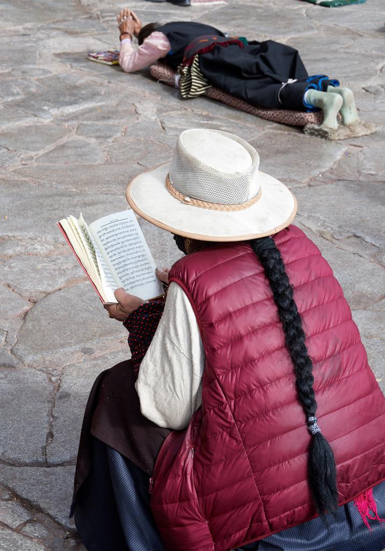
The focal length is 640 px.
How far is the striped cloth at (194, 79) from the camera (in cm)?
578.1
